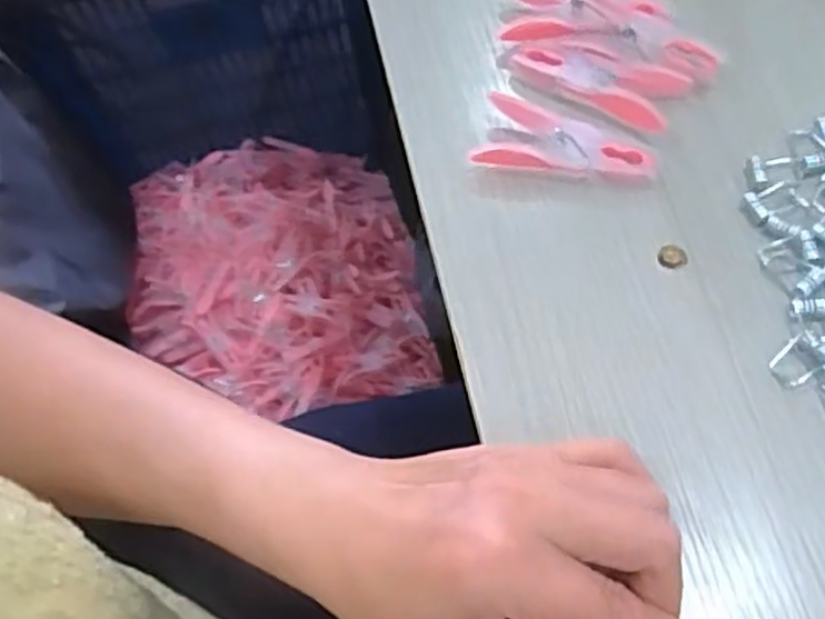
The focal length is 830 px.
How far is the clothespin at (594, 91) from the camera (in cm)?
37.9
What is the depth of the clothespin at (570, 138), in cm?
36.4
